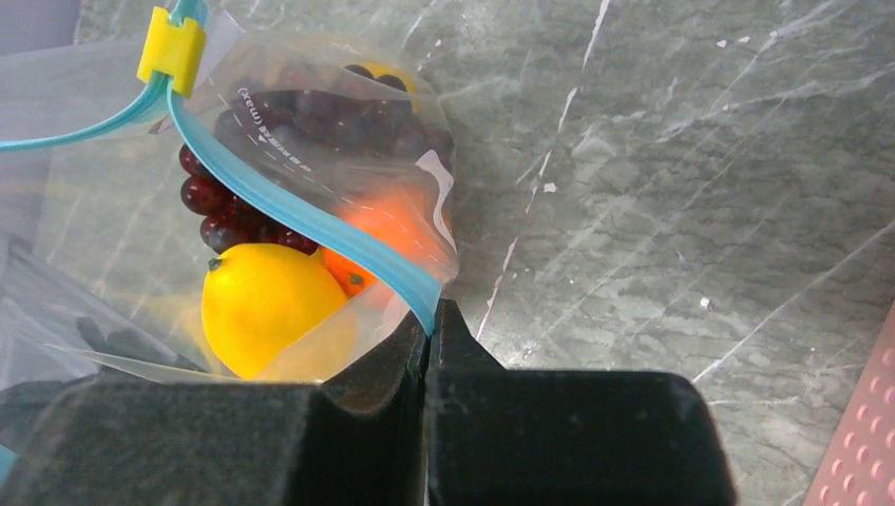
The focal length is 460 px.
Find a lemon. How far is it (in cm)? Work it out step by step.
Location: (271, 292)
Edge pixels: (207, 340), (309, 256)
Apparent span = sqrt((309 - 207)**2 + (340 - 256)**2) = 132 px
Physical span ~ 5.9 cm
Distance = focal length * physical span / apparent span = 460 * 5.9 / 132 = 20.6 cm
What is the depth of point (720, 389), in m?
0.258
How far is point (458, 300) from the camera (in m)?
0.315
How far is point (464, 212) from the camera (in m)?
0.311
